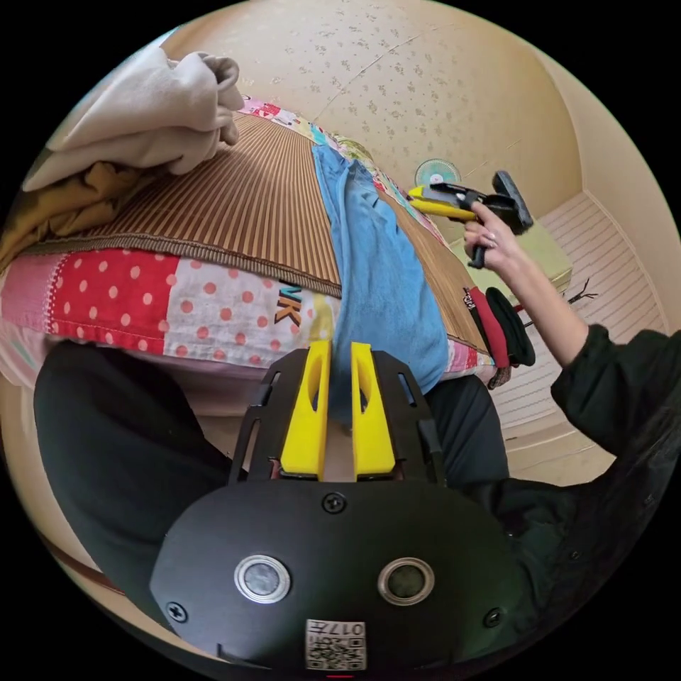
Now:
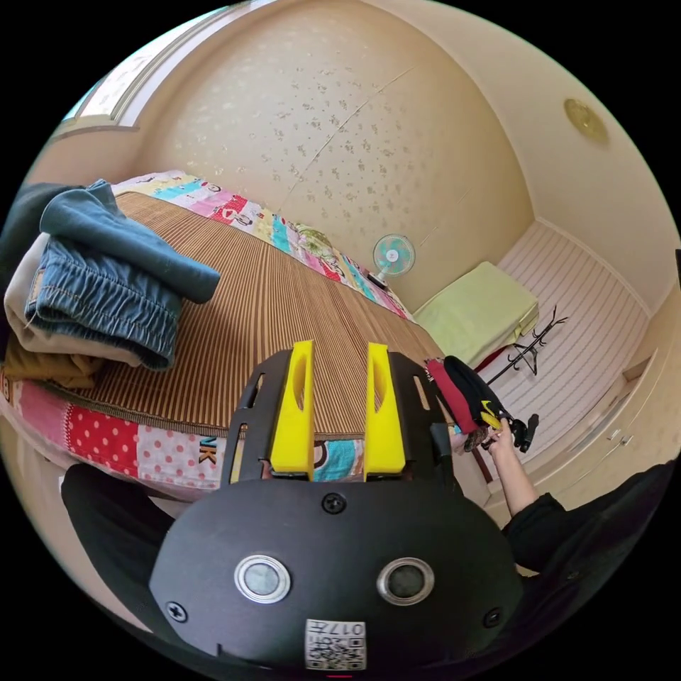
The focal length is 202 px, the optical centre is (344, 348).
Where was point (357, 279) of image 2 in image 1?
[397, 196]
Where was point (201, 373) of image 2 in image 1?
[274, 220]
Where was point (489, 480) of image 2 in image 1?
hidden
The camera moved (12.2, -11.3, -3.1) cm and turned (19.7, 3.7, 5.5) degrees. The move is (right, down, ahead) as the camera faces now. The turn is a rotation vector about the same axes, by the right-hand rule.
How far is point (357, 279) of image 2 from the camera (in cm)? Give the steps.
Same point in image 1: (397, 196)
Lens distortion: too large to triangulate
Depth by eye ≈ 154.7 cm
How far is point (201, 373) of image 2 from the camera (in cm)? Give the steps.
Same point in image 1: (274, 220)
Lens distortion: too large to triangulate
Depth by eye ≈ 28.4 cm
